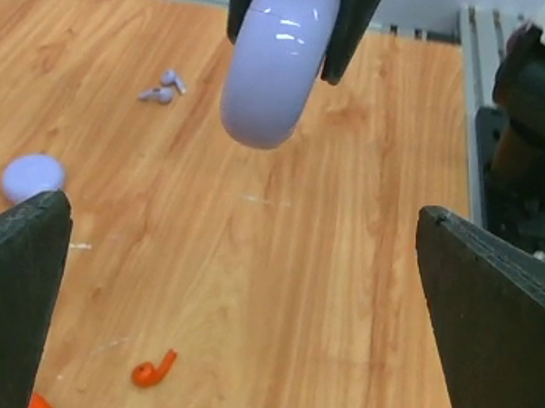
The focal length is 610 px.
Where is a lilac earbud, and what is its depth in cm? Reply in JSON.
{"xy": [172, 80], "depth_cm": 60.8}
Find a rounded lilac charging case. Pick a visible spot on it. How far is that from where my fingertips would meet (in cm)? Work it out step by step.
Where the fingertips would meet: at (238, 212), depth ≈ 14.9 cm
Rounded lilac charging case: at (285, 30), depth ≈ 13.7 cm
Forward = object depth - fingertip depth = 13.7 - 14.9 = -1.2 cm
Right of the fingertips ≈ 1.1 cm
Down from the fingertips ≈ -4.2 cm
Total distance = √(forward² + right² + down²) = √((-1.2)² + 1.1² + (-4.2)²) = 4.5 cm
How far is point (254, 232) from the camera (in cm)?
47.4
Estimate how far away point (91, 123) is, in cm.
56.2
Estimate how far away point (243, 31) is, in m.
0.141
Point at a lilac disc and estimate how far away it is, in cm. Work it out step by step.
Pixel: (33, 173)
Opposite edges: (2, 186), (61, 165)
Size in pixels = √((61 - 2)² + (186 - 165)²) = 63 px
True size ≈ 4.7 cm
Distance = focal length × true size / size in pixels = 610 × 4.7 / 63 = 45.5 cm
